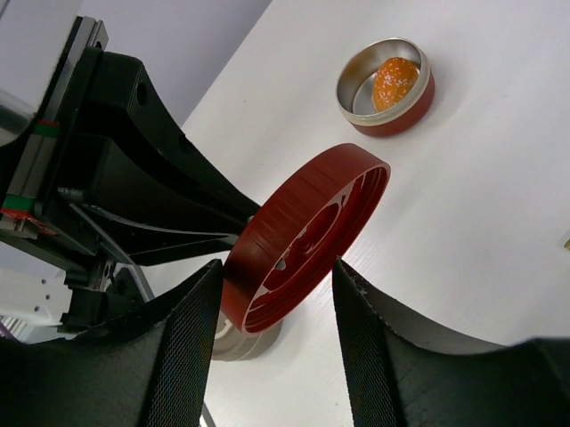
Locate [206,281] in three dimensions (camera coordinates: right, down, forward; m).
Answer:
(-0.026, 0.022, 0.116)

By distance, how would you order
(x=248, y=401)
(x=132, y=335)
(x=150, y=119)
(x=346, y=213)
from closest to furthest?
(x=132, y=335), (x=150, y=119), (x=346, y=213), (x=248, y=401)

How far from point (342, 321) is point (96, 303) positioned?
0.523 meters

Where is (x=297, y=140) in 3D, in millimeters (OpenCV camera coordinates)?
(20, -116, 536)

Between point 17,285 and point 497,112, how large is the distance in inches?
23.81

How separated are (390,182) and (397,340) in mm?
378

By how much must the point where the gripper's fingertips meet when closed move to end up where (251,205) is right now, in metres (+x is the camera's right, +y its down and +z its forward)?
(-0.013, -0.026, 0.027)

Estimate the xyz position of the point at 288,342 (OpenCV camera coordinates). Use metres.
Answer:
(0.004, 0.157, 0.435)

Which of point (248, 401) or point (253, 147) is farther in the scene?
point (253, 147)

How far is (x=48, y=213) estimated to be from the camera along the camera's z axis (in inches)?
3.72

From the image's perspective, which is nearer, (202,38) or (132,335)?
(132,335)

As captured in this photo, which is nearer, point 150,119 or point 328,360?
point 150,119

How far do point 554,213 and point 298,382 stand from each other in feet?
1.053

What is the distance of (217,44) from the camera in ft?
2.465

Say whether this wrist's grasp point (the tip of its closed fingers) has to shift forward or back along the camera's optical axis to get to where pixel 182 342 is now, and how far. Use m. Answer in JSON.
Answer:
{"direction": "back", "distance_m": 0.060}

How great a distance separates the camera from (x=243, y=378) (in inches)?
17.95

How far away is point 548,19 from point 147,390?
0.510 m

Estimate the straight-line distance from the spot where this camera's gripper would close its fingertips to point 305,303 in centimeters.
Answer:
30.6

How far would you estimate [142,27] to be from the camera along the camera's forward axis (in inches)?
25.75

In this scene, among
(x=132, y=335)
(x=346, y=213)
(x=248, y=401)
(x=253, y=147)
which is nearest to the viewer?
(x=132, y=335)

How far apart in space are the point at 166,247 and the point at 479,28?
461mm

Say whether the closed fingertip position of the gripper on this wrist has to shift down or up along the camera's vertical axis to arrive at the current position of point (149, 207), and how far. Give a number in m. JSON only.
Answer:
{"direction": "up", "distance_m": 0.023}

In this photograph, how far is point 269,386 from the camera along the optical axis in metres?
0.431

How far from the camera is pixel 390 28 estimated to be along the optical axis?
50.3 cm

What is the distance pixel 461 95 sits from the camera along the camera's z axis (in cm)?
40.8

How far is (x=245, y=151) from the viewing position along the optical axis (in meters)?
0.599

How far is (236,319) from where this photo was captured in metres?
0.154
